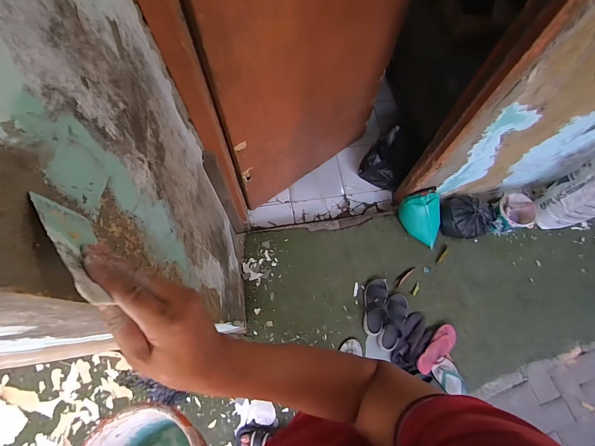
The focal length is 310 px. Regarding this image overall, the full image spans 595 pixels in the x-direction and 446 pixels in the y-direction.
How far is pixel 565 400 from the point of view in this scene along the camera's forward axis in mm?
1404

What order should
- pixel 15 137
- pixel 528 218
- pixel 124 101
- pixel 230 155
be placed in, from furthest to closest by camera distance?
pixel 528 218, pixel 230 155, pixel 124 101, pixel 15 137

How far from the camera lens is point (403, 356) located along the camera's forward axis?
134.1 centimetres

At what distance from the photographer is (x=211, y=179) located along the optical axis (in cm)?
100.8

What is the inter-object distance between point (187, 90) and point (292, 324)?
1044 millimetres

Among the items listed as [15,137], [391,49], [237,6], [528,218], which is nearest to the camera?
[15,137]

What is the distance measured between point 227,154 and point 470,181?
44.56 inches

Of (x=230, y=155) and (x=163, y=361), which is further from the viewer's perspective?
(x=230, y=155)

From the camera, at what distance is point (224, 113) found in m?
0.935

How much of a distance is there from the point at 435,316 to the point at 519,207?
69.3cm

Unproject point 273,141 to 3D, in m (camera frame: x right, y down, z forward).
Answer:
(-0.095, -0.321, 1.223)

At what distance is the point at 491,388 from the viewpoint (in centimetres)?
141.3

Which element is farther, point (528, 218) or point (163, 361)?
point (528, 218)

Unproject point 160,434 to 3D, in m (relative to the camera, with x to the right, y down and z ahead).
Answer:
(-0.304, 0.469, 0.686)

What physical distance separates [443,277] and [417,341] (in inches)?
13.10

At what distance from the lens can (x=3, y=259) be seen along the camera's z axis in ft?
0.697

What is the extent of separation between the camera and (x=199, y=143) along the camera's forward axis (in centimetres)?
91.9

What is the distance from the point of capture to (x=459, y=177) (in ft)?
4.597

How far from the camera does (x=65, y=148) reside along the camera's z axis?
0.964 feet

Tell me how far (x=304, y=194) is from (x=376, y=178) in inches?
15.79

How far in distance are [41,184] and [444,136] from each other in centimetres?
121.8

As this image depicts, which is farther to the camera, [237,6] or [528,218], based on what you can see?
[528,218]

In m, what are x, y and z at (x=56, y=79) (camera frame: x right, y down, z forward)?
(-0.232, -0.138, 0.298)
